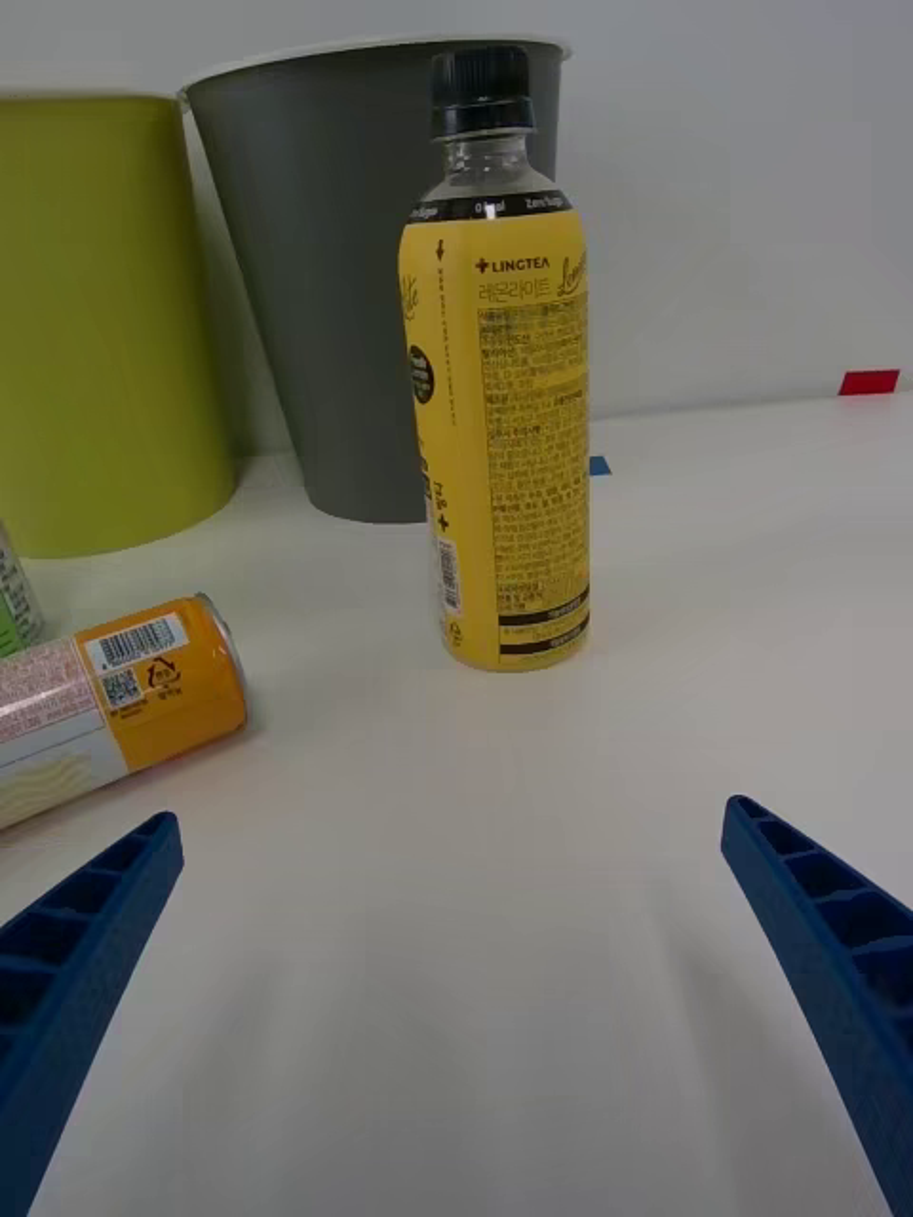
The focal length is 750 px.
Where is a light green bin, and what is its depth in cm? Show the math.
Pixel: (96, 324)
Endpoints: (120, 96), (120, 548)
Apparent size = 548 − 96 = 452 px
Real size ≈ 23.1 cm
Depth = focal length × real size ÷ apparent size = 750 × 23.1 ÷ 452 = 38.3 cm
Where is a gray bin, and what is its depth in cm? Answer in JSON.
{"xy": [341, 284], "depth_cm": 36.6}
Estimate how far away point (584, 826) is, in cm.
22.6
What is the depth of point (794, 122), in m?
0.49
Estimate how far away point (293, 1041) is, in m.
0.18
